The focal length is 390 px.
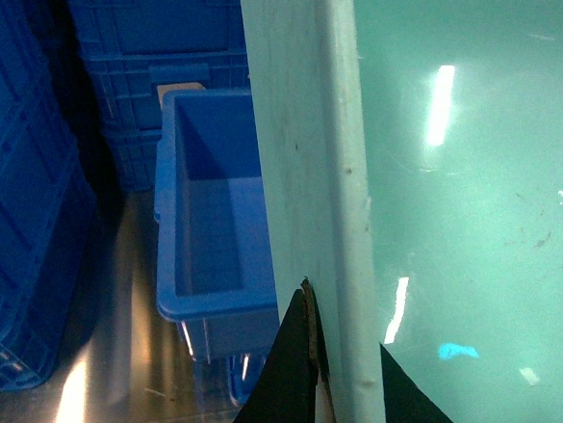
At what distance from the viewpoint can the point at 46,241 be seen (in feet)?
1.945

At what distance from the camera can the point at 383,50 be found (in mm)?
178

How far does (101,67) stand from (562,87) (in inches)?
25.46

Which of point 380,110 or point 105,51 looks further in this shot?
point 105,51

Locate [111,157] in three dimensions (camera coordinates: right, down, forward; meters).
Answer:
(-0.377, -0.120, 0.869)

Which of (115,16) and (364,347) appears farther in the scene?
(115,16)

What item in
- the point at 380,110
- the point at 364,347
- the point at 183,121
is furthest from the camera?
the point at 183,121

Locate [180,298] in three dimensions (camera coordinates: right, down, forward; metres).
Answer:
(-0.087, 0.075, 0.335)

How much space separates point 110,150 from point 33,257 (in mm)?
368

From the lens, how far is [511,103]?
19.2cm

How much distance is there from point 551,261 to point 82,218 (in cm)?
77.0

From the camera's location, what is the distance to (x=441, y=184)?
0.574 feet

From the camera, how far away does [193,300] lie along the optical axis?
0.336 meters

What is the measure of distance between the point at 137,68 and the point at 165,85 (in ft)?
0.166

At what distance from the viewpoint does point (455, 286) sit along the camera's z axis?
16.7 cm

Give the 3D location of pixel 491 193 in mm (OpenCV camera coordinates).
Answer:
(97, -8, 179)

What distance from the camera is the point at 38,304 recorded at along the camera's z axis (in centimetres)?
58.0

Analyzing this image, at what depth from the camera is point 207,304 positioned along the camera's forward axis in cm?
33.6

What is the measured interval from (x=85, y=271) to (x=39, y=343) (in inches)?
7.04

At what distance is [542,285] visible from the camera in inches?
6.95

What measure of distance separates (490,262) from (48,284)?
25.17 inches

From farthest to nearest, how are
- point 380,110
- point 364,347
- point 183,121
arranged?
point 183,121, point 380,110, point 364,347

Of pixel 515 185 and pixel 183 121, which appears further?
pixel 183 121
